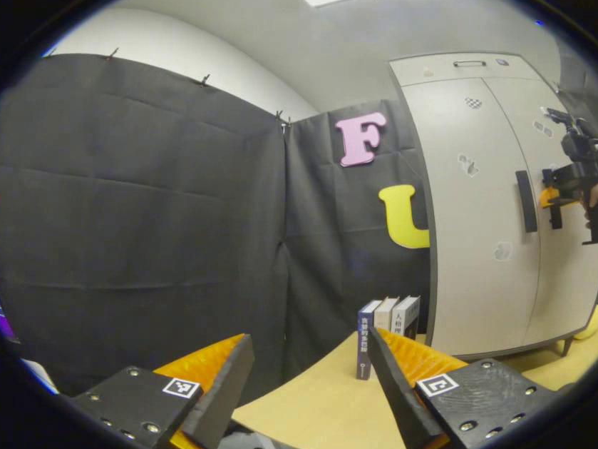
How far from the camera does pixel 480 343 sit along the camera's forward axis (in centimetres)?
37.7

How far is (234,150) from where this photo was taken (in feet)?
3.583

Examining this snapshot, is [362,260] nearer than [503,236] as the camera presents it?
No

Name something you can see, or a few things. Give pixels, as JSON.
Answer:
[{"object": "bench", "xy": [316, 411]}]

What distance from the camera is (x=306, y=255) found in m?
1.352

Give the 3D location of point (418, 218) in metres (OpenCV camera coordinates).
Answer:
(0.620, -0.033, 1.074)

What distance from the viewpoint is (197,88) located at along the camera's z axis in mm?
864

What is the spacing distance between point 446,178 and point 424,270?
0.739m

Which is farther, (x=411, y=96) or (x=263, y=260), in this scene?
(x=263, y=260)

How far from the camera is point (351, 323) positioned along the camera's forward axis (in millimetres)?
1250

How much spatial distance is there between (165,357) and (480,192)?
119.4 cm

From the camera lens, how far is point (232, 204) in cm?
105.6

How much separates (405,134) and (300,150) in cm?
69.7

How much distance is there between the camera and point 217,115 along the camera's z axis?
3.229ft

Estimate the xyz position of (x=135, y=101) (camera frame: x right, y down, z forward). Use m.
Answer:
(-0.659, -0.551, 0.596)

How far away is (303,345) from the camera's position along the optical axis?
4.478ft

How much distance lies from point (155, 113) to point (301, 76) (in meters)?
2.375

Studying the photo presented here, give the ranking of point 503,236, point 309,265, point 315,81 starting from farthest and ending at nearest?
point 315,81
point 309,265
point 503,236
